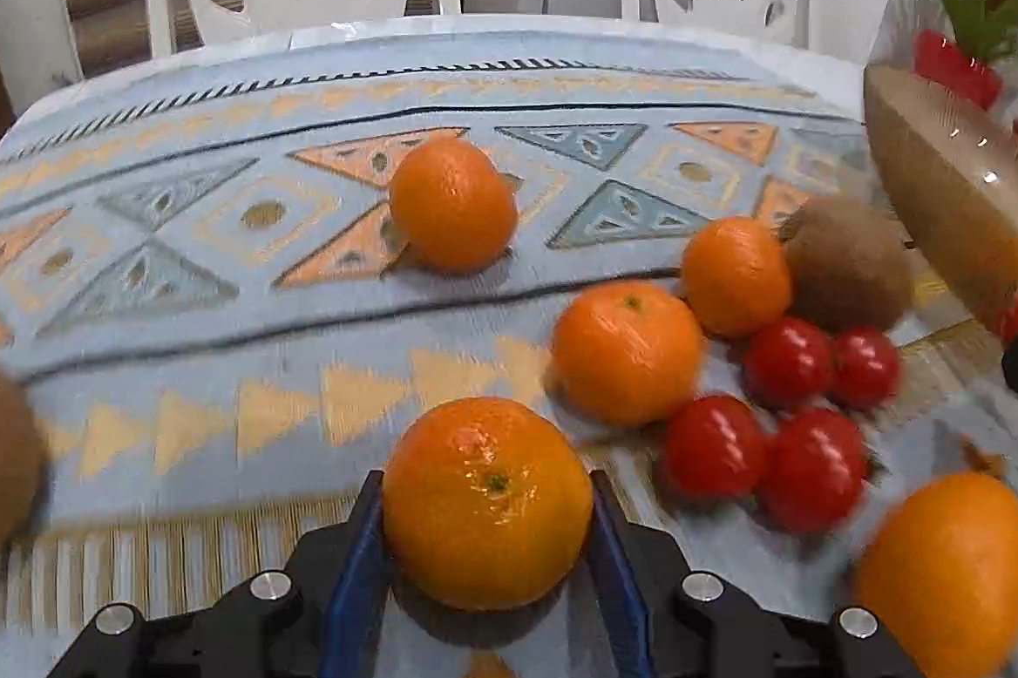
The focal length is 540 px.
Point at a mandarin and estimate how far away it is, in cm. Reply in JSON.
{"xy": [488, 504], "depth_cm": 9.2}
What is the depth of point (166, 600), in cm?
10.5
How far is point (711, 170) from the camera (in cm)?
24.6
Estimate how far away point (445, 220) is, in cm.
16.2
